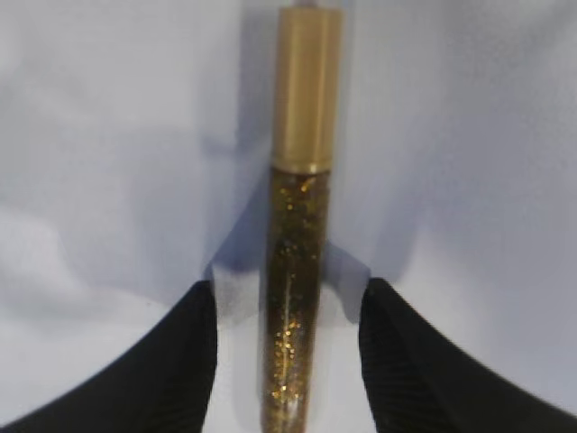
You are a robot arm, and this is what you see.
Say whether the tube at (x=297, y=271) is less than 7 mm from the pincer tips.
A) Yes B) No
B

